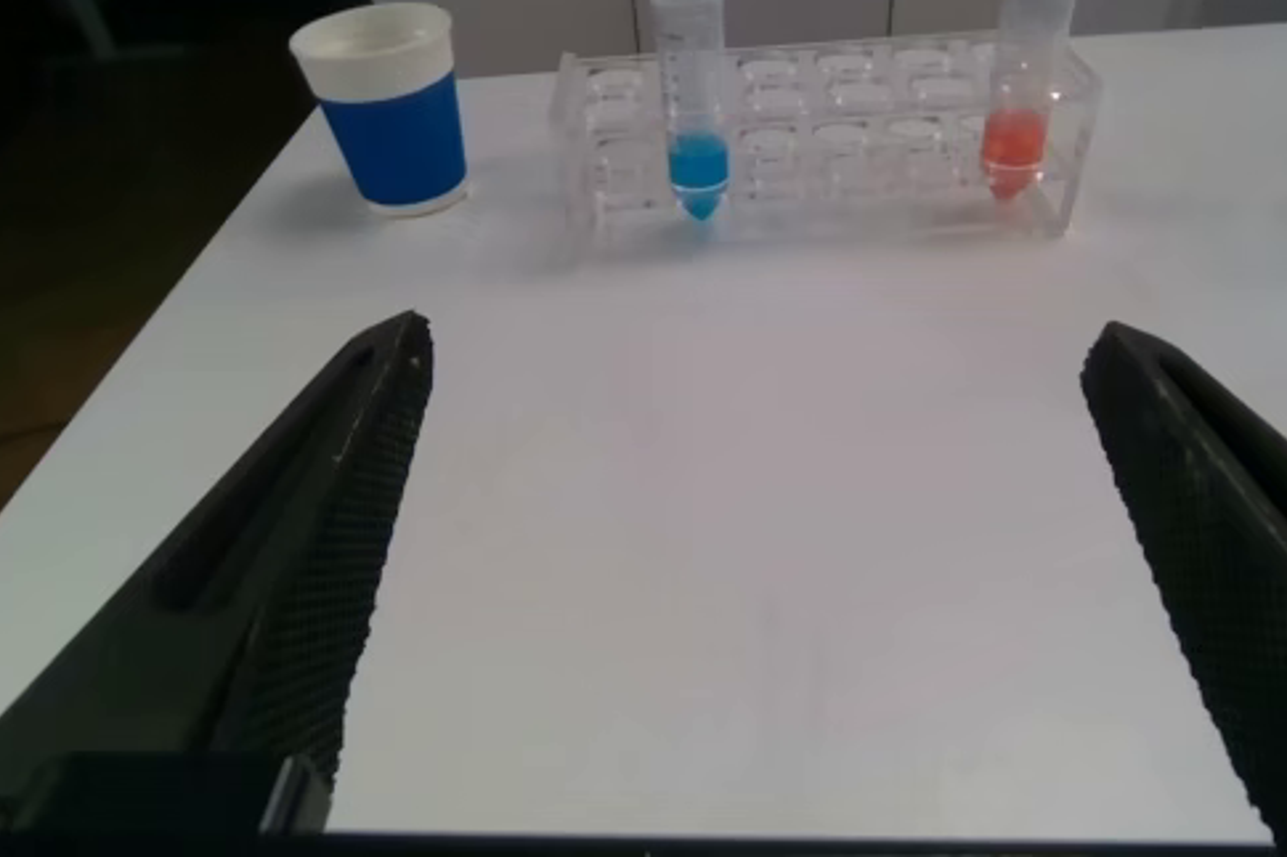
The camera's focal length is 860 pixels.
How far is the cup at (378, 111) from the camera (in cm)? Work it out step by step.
Physical span ≈ 10.9 cm
Edge pixels: (367, 6), (390, 214)
Span in the image = √((390 - 367)² + (214 - 6)²) = 209 px
Distance = focal length × physical span / span in the image = 860 × 10.9 / 209 = 44.9 cm
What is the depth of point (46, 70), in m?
2.918
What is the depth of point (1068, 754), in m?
0.225
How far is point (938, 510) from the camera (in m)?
0.289
